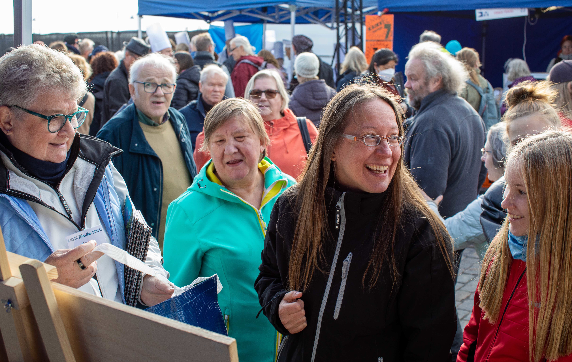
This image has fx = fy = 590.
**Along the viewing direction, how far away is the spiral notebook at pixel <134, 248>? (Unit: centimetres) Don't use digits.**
One hundred twenty-three centimetres.

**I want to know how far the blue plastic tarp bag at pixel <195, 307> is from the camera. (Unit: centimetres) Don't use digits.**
Ninety-nine centimetres.

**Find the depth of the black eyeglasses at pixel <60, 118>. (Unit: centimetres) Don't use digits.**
One hundred thirteen centimetres.

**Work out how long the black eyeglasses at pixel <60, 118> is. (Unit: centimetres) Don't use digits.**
Fifteen centimetres.

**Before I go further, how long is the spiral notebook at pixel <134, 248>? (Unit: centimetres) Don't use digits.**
Twenty-three centimetres.

